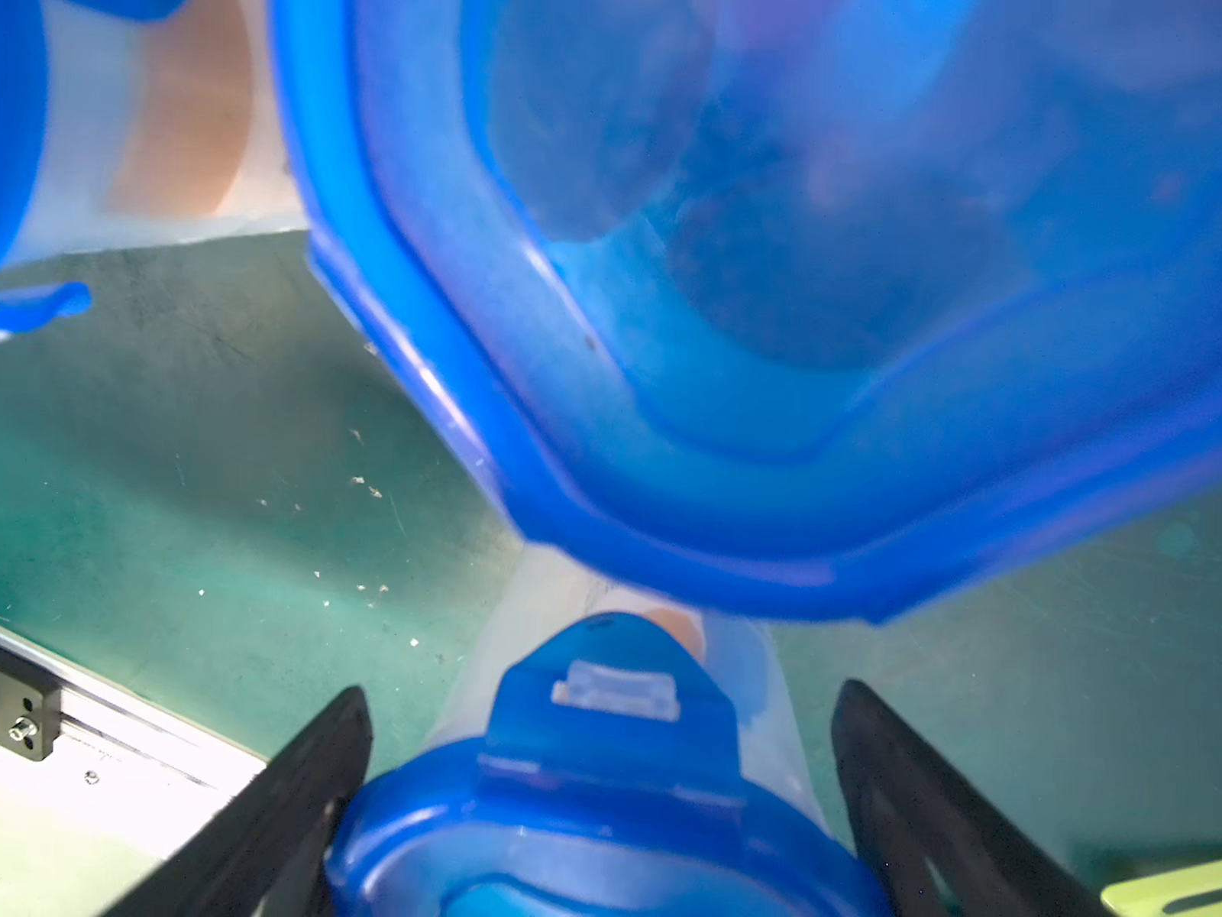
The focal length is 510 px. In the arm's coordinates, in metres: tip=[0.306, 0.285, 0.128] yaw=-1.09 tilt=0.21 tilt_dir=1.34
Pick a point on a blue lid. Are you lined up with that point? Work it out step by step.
Blue lid: at (597, 810)
Going straight down, the gripper lands at: (593, 723)
Offset right in the picture ≈ 0.005 m
Offset up in the picture ≈ 0.011 m (measured parallel to the ground, though from here the point appears below the landing spot)
Picture right, in the arm's axes = (cos(yaw), sin(yaw)) = (cos(-1.09), sin(-1.09)) = (0.462, -0.887)
Picture up, in the arm's axes = (-sin(yaw), cos(yaw)) = (0.887, 0.462)
Move = offset right × picture right + offset up × picture up = 0.005 × (0.462, -0.887) + 0.011 × (0.887, 0.462) = (0.012, 0.001) m
Goal = tip + move = (0.306, 0.285) + (0.012, 0.001) = (0.318, 0.286) m
Distance to move = √(0.012² + 0.001²) = 0.012 m
Lined up (within 0.02 m)? 0.012 < 0.02, so yes
